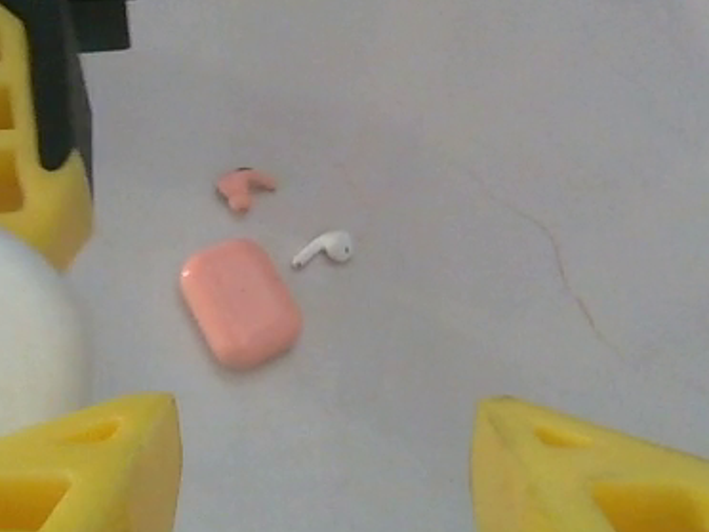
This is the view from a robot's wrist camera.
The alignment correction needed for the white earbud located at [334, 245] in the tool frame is 0.5 cm right and 13.9 cm down.
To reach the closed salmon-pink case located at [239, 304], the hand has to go left.
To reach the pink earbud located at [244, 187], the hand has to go left.
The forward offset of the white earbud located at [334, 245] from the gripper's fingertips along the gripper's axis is 25.7 cm.
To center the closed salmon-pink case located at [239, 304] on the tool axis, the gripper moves 3.9 cm left and 14.0 cm down.
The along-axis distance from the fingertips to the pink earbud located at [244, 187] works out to 27.4 cm.
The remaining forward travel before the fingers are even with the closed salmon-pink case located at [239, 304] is 20.9 cm.
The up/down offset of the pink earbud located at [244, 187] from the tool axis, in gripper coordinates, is 11.5 cm down.
